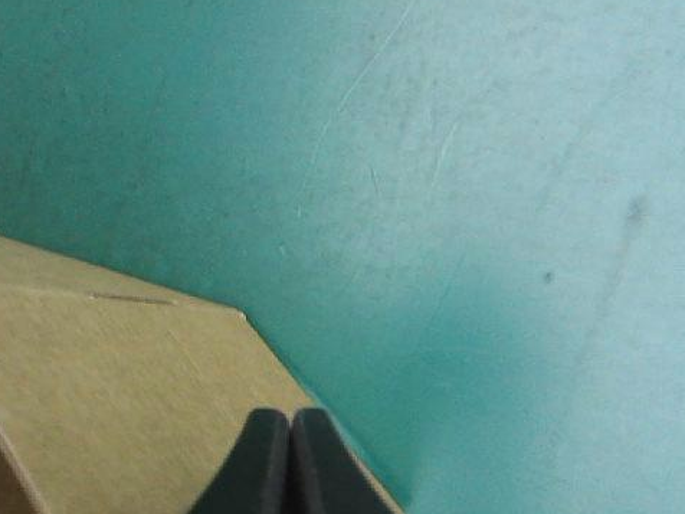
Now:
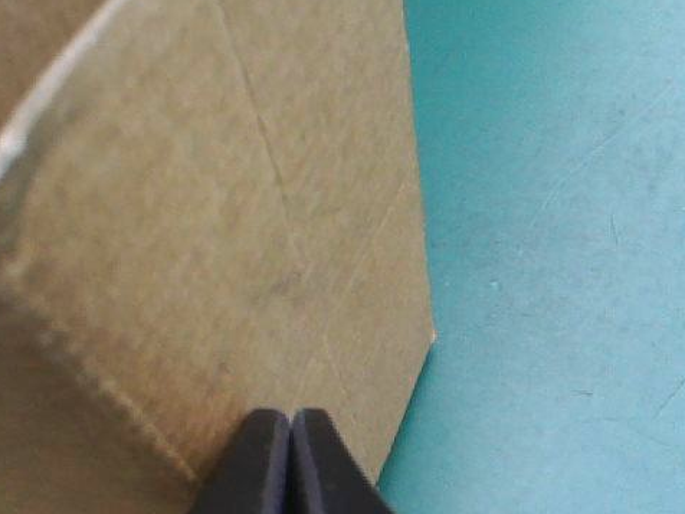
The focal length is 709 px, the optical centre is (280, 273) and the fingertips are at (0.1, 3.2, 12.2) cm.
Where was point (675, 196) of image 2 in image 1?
[423, 132]
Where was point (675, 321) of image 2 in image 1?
[427, 261]
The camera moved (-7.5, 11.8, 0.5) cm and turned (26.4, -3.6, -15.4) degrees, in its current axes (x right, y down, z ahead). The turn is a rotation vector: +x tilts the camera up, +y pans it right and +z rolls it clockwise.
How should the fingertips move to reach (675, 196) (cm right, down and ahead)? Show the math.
Same point in image 1: (423, 132)
Lens distortion: small
Without the rotation = (423, 132) rotated by (-26.4, 3.6, 15.4) degrees = (463, 514)
Parallax in y = 514 - 196 = 318 px
Pixels from centre = 514 - 273 = 241 px
Depth = (focal length * move down - pixels from centre * move ahead) / parallax = (709 * 11.8 - 241 * 0.5) / 318 = (8366.2 - 120.5) / 318 = 8245.7 / 318 = 25.9 cm
Right of the camera = (x - centre x) * depth / focal length = (675 - 280) * 25.9 / 709 = 14.4 cm
Down from the camera = (y - centre y) * depth / focal length = (196 - 273) * 25.9 / 709 = -2.8 cm
From the fingertips = (right, down, depth) - fingertips = (14.4, -2.8, 25.9) - (0.1, 3.2, 12.2) = (14.3, -6.0, 13.7) cm
Between the fingers? no
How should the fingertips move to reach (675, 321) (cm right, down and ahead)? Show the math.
Same point in image 1: (427, 261)
Lens distortion: small
Without the rotation = (427, 261) rotated by (-26.4, 3.6, 15.4) degrees = (445, 663)
Parallax in y = 663 - 321 = 342 px
Pixels from centre = 663 - 273 = 390 px
Depth = (focal length * move down - pixels from centre * move ahead) / parallax = (709 * 11.8 - 390 * 0.5) / 342 = (8366.2 - 195) / 342 = 8171.2 / 342 = 23.9 cm
Right of the camera = (x - centre x) * depth / focal length = (675 - 280) * 23.9 / 709 = 13.3 cm
Down from the camera = (y - centre y) * depth / focal length = (321 - 273) * 23.9 / 709 = 1.6 cm
From the fingertips = (right, down, depth) - fingertips = (13.3, 1.6, 23.9) - (0.1, 3.2, 12.2) = (13.2, -1.6, 11.7) cm
Between the fingers? no
